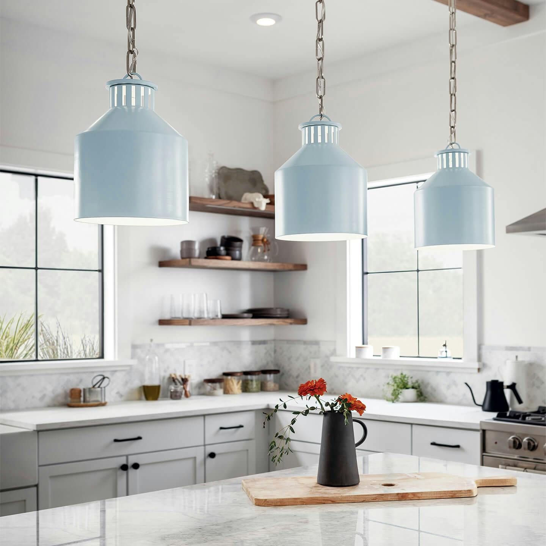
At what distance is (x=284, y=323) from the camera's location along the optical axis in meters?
5.16

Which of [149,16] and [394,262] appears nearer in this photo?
[149,16]

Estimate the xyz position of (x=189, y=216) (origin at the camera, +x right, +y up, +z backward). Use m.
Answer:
(-0.59, 0.40, -5.14)

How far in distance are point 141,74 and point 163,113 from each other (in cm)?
28

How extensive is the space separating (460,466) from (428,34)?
9.52ft

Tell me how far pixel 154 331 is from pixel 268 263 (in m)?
0.95

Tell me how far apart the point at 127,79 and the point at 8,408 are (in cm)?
300

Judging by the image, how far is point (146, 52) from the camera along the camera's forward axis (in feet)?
15.5

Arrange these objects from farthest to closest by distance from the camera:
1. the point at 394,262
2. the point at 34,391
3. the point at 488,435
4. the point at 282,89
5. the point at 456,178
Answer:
1. the point at 394,262
2. the point at 282,89
3. the point at 34,391
4. the point at 488,435
5. the point at 456,178

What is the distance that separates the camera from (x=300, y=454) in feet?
14.2

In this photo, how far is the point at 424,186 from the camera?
216cm

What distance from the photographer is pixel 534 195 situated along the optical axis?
403 cm

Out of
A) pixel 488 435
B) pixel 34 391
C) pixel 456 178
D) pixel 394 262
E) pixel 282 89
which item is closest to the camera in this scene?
pixel 456 178

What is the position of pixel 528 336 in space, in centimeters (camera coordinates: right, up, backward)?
(141, -35, -403)

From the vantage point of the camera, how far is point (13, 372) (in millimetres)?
4078

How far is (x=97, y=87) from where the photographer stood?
4.52 metres

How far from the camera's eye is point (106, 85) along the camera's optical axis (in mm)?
1480

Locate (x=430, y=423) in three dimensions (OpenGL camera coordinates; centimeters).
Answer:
(81, -77, -372)

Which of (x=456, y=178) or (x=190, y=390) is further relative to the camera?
(x=190, y=390)

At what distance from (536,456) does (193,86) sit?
10.6 ft

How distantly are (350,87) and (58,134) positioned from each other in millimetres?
1991

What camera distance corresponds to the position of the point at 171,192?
1441 millimetres

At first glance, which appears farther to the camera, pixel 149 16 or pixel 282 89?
pixel 282 89
